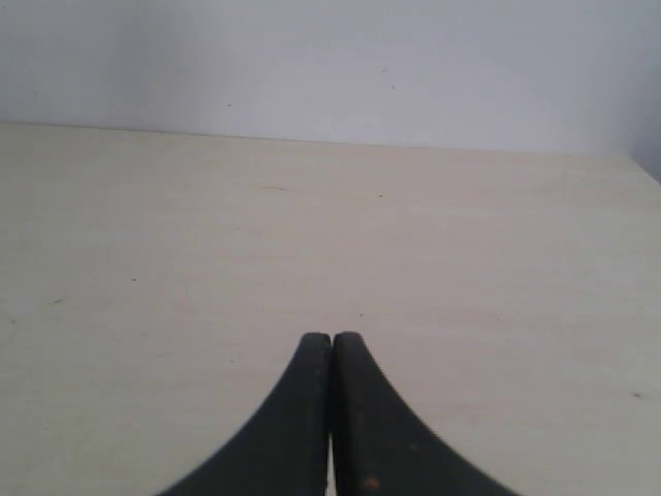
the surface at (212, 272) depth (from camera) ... 44.7 centimeters
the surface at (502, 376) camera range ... 36.5 centimeters
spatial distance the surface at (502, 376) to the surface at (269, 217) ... 27.3 centimeters
